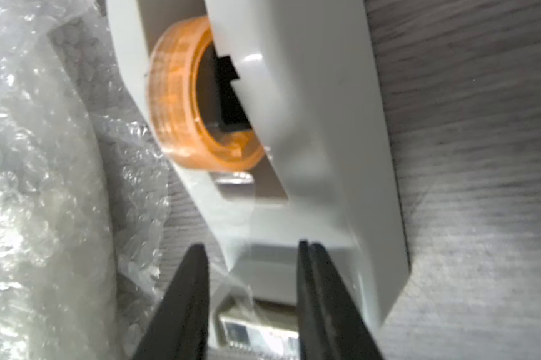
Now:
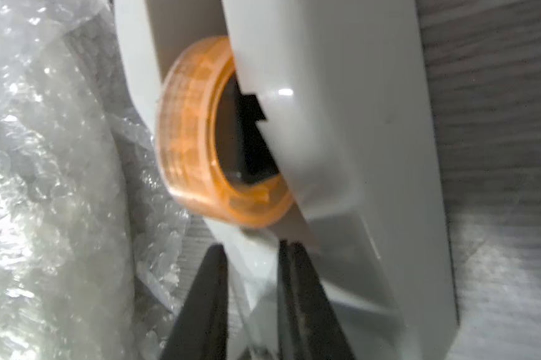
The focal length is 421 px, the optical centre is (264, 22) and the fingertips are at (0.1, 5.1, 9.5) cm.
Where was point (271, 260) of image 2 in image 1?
[247, 216]
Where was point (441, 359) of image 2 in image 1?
[394, 298]
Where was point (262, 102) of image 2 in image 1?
[236, 65]
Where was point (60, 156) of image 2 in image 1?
[48, 151]
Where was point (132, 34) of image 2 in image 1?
[124, 16]
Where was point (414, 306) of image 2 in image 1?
[368, 245]
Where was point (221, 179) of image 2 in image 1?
[203, 131]
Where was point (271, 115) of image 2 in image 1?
[244, 75]
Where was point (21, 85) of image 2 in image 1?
[13, 82]
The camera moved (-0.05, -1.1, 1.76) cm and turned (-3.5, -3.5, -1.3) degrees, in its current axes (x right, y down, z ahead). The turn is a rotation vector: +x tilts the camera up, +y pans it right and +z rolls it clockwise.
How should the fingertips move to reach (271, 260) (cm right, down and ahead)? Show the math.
Same point in image 1: (247, 216)
Lens distortion: small
Without the rotation = (247, 216) rotated by (3.5, 3.5, 1.3) degrees = (269, 185)
Parallax in y = 185 - 260 = -75 px
Pixels from centre = 185 - 22 = 163 px
Depth = (focal length × move down - pixels from centre × move ahead) / parallax = (421 × (-1.1) - 163 × 1.76) / (-75) = (-463.1 - 286.88) / (-75) = -749.98 / (-75) = 10.0 cm
Right of the camera ≈ 0.2 cm
Down from the camera ≈ 5.3 cm
From the fingertips = (right, down, depth) - fingertips = (0.2, 5.3, 10.0) - (0.1, 5.1, 9.5) = (0.1, 0.2, 0.5) cm
Would closing now pinch that exact spot? yes
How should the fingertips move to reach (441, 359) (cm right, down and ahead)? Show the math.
Same point in image 1: (394, 298)
Lens distortion: small
Without the rotation = (394, 298) rotated by (3.5, 3.5, 1.3) degrees = (411, 271)
Parallax in y = 271 - 359 = -88 px
Pixels from centre = 271 - 22 = 249 px
Depth = (focal length × move down - pixels from centre × move ahead) / parallax = (421 × (-1.1) - 249 × 1.76) / (-88) = (-463.1 - 438.24) / (-88) = -901.34 / (-88) = 10.2 cm
Right of the camera ≈ 4.3 cm
Down from the camera ≈ 7.6 cm
From the fingertips = (right, down, depth) - fingertips = (4.3, 7.6, 10.2) - (0.1, 5.1, 9.5) = (4.2, 2.5, 0.7) cm
Would closing now pinch that exact spot? no
